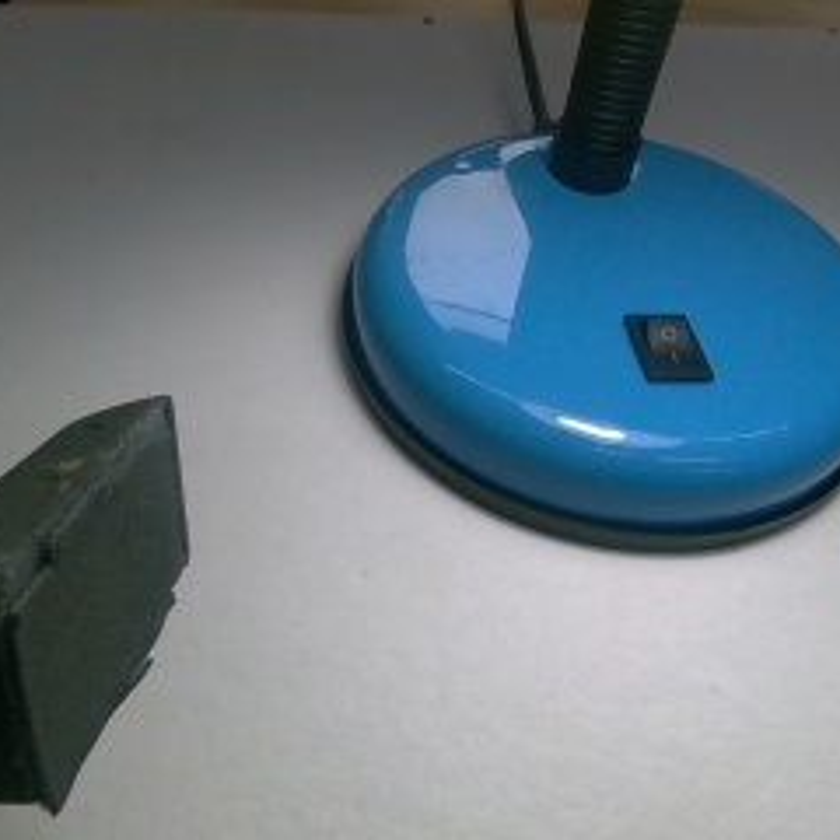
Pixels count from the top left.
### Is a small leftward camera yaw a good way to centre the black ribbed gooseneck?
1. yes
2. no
2

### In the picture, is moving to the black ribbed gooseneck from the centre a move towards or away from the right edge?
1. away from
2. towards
2

